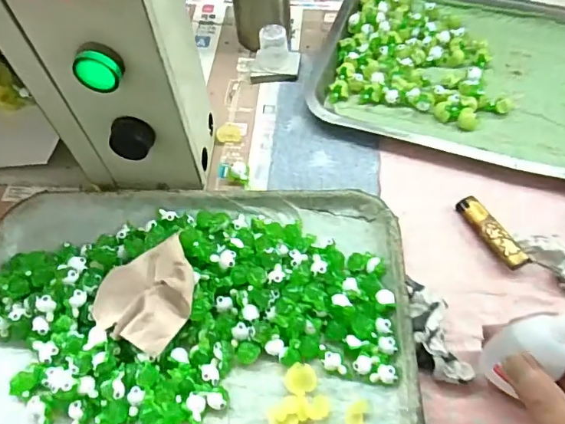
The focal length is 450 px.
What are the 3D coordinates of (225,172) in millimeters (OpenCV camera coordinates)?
(-54, -37, 451)

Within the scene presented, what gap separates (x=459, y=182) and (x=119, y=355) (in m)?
0.330

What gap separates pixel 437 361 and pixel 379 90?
289mm

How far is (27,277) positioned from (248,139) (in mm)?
233

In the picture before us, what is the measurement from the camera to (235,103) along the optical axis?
0.503 m

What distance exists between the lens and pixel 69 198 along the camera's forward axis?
0.421 meters

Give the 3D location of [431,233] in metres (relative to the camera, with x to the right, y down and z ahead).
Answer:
(0.136, 0.020, 0.402)

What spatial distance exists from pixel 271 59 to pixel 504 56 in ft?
0.892

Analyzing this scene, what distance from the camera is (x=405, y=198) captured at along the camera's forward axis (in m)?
0.421

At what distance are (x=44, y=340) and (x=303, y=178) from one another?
254mm

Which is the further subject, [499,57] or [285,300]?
[499,57]

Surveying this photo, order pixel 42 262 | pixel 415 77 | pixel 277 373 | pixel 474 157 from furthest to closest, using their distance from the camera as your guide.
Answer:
pixel 415 77 → pixel 474 157 → pixel 42 262 → pixel 277 373

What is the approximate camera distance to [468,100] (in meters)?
0.469

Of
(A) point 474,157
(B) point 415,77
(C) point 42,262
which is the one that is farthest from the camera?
(B) point 415,77

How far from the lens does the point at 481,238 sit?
389mm

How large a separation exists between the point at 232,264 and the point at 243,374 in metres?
0.084

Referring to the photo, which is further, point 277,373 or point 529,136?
point 529,136

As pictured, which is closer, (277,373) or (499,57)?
(277,373)

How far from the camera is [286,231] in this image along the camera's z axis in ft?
1.274

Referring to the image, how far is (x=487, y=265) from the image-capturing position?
384mm

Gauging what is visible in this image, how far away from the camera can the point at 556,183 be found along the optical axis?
1.349 ft

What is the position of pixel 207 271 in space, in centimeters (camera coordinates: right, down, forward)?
(-5.8, 4.7, 35.8)
